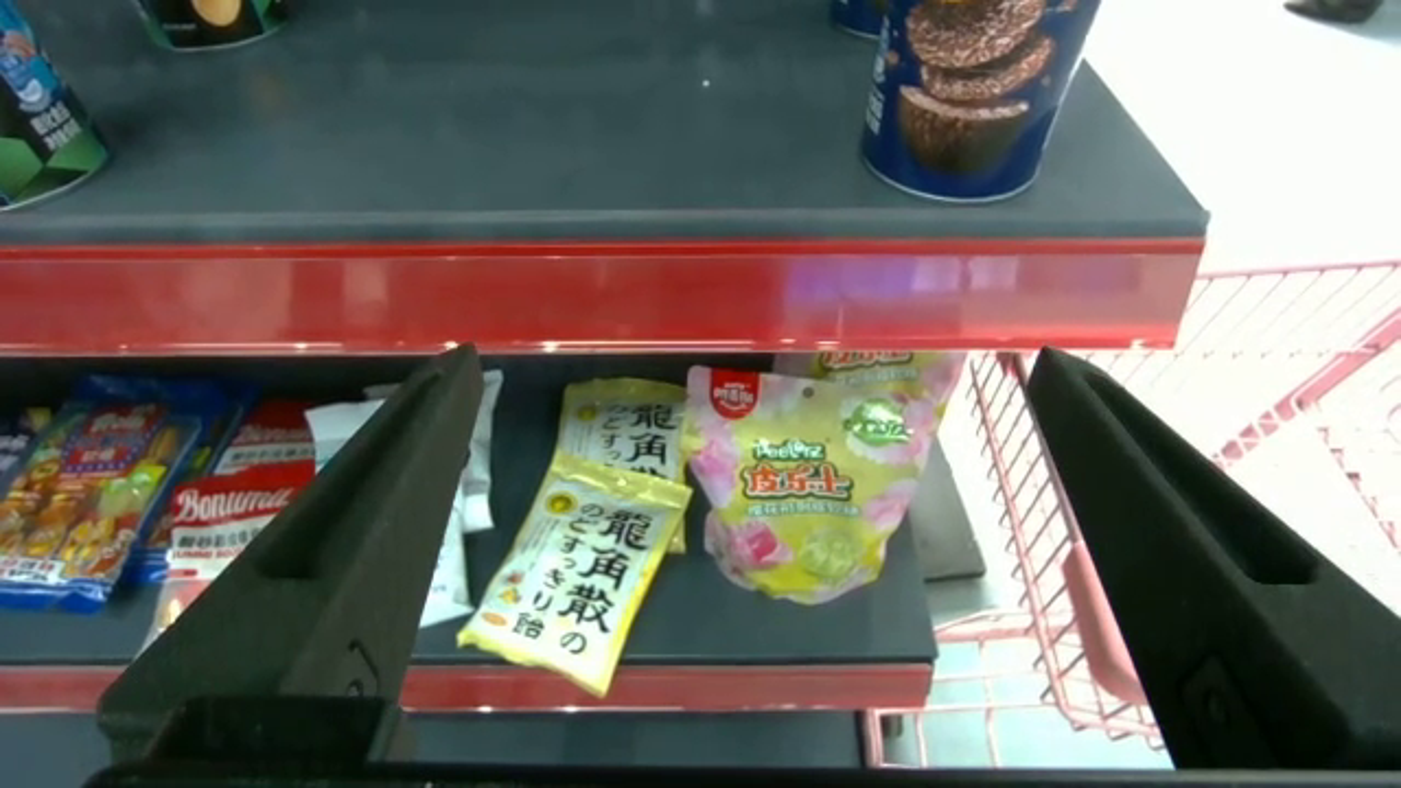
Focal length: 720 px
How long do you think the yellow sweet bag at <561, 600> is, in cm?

18.1 centimetres

